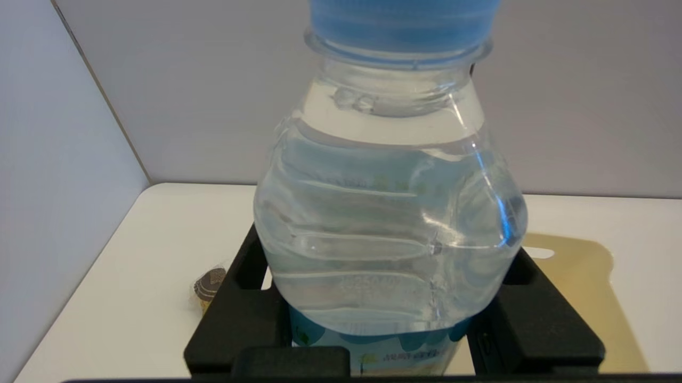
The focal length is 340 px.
Depth of the spot at pixel column 554, row 175 from the viewer? Use cm. Return JSON.

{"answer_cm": 44.5}

Depth of the spot at pixel column 542, row 31 from the viewer? Use cm. Return JSON.

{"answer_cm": 32.1}

Depth of the spot at pixel column 187, row 311 from the viewer? Use cm. Return JSON.

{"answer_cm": 34.9}

Depth of the spot at pixel column 152, row 254 from the viewer? Use cm. Return JSON.

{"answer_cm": 40.1}

Depth of the spot at pixel column 210, row 35 from the viewer? Use cm. Return JSON.

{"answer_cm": 33.8}

Depth of the spot at pixel column 221, row 79 from the viewer? Use cm. Return JSON.

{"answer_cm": 37.0}

distance camera the spot at pixel column 221, row 172
Use cm. Return JSON.

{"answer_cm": 47.1}

Could you tell me how far apart the spot at pixel column 210, row 35 and the spot at pixel column 554, row 175 really are? Use cm. Return JSON.

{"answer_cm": 44.1}

